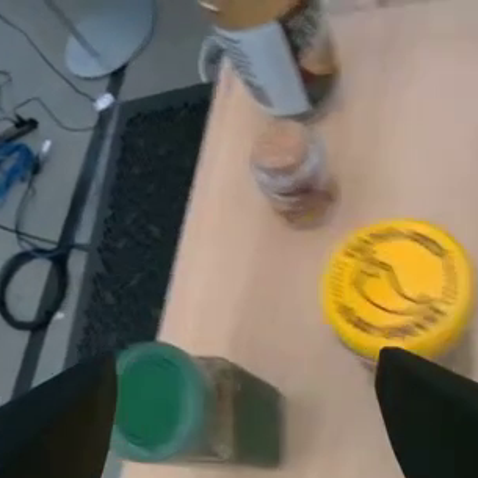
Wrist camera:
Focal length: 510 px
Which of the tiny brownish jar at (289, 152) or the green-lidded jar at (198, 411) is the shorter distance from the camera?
the green-lidded jar
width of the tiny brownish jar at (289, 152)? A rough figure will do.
about 4 centimeters
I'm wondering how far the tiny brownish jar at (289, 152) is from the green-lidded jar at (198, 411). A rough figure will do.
about 15 centimeters
